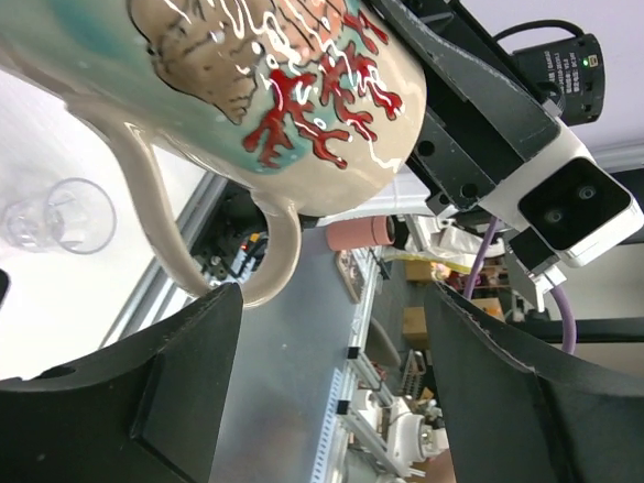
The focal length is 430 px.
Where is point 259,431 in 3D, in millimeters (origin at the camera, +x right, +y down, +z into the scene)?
(-94, 287, 649)

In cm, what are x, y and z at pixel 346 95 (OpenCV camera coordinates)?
(0.8, -4.8, 14.0)

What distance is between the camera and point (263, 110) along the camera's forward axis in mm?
127

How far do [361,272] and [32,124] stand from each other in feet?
2.62

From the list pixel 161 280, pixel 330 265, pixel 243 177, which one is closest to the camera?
pixel 243 177

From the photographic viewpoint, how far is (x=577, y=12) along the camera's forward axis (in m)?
0.64

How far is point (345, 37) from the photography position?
133 mm

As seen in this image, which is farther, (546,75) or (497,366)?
(546,75)

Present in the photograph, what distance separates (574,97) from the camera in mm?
256

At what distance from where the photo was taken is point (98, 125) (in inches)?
4.68

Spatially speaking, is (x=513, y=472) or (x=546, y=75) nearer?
(x=513, y=472)

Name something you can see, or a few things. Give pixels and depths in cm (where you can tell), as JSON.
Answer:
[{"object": "clear glass", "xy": [63, 215]}, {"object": "mug", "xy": [244, 70], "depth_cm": 11.6}]

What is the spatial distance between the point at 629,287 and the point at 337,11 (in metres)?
4.49

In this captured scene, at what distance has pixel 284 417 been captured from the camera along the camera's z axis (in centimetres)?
71.2

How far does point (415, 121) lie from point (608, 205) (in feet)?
0.35

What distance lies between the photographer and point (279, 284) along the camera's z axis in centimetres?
17.6

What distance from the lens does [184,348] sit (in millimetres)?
97

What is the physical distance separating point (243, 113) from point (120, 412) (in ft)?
0.28
